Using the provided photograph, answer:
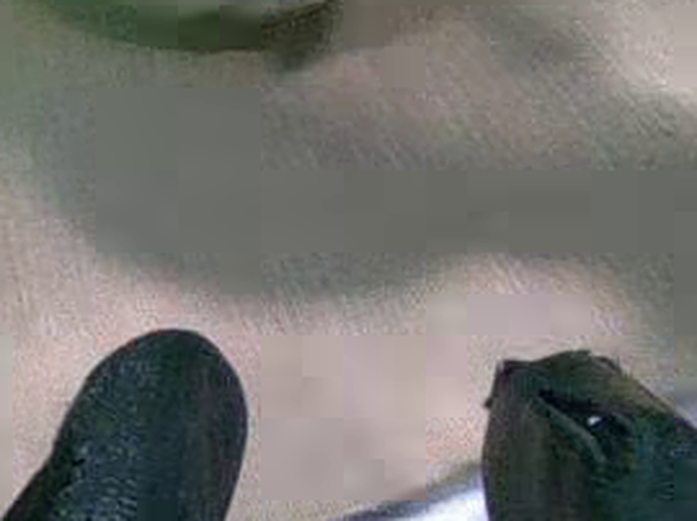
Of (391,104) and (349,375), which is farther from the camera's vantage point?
(391,104)

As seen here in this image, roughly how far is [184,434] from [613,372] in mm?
37

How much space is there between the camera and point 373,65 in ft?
0.991

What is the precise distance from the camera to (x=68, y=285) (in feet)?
0.824

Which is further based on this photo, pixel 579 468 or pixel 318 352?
pixel 318 352

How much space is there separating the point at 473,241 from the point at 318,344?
0.047 m

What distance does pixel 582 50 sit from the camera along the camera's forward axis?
30.0cm

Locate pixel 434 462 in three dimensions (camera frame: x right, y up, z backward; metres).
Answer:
(0.017, -0.041, -0.211)

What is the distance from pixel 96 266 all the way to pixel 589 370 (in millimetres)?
185

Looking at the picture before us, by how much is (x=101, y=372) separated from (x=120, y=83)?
236 mm

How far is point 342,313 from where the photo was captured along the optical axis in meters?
0.239

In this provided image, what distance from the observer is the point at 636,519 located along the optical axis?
0.069 meters

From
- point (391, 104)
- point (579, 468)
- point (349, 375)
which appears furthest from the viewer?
point (391, 104)

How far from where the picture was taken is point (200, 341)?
89 millimetres

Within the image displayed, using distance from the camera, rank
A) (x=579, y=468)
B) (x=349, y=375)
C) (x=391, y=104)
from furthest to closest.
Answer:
(x=391, y=104)
(x=349, y=375)
(x=579, y=468)

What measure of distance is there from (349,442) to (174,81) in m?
0.136

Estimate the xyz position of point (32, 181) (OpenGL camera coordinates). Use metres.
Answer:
(-0.086, 0.021, -0.278)

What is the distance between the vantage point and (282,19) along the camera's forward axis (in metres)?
0.319

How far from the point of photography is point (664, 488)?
0.071 m

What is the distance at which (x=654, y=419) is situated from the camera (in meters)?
0.079

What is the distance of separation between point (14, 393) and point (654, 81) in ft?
0.606

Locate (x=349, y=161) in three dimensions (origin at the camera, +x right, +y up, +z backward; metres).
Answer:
(0.000, 0.026, -0.275)
